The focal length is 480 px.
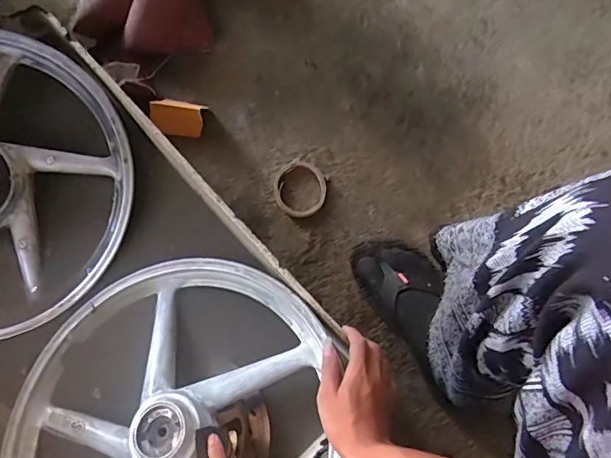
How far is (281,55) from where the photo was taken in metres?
0.813

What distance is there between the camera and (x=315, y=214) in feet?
2.472

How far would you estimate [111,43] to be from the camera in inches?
32.34

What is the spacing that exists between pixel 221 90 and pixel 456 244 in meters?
0.499

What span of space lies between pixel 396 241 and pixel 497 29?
0.419m

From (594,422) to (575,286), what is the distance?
9.7cm

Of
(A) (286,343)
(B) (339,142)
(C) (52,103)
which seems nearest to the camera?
(A) (286,343)

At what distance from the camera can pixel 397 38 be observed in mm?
835

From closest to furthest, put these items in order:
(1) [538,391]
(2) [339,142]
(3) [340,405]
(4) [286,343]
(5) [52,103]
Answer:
(1) [538,391] → (3) [340,405] → (4) [286,343] → (2) [339,142] → (5) [52,103]

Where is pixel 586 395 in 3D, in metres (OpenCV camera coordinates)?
(0.172, 0.102, 0.303)

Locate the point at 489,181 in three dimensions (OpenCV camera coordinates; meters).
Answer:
(0.289, -0.075, 0.770)

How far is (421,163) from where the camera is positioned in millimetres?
771

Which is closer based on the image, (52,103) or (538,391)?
(538,391)

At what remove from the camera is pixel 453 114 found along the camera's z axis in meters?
0.790

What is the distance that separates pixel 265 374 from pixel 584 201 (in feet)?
1.325

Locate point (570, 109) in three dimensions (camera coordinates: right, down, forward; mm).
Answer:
(425, -192, 792)

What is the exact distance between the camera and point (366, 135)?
0.781m

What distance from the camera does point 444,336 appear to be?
0.544 meters

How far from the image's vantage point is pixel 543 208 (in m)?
0.343

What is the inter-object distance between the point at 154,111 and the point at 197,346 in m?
0.387

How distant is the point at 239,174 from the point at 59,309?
0.335 meters

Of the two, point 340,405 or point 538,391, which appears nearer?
point 538,391

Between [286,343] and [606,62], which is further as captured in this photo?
[606,62]
